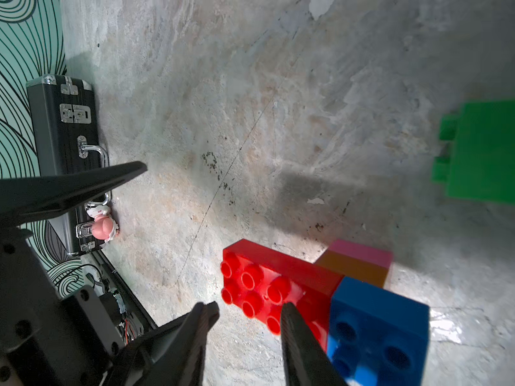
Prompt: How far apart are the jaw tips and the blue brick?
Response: 5.2 centimeters

